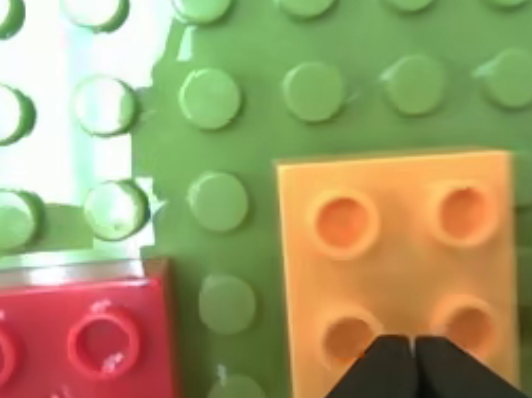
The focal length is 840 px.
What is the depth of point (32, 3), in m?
0.13
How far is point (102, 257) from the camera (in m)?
0.13
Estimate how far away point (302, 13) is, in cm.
13.0
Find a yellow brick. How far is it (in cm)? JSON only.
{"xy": [399, 284], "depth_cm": 11.5}
